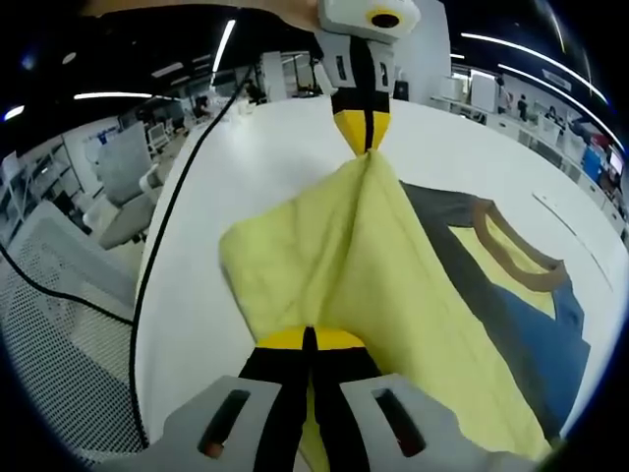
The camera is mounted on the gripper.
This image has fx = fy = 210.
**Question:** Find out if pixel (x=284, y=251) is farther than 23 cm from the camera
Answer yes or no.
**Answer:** no

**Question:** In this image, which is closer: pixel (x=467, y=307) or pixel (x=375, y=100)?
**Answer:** pixel (x=467, y=307)

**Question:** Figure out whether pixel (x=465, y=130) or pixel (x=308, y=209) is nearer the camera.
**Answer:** pixel (x=308, y=209)

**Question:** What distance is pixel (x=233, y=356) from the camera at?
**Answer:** approximately 11.1 cm

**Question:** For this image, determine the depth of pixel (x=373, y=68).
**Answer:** approximately 14.0 cm

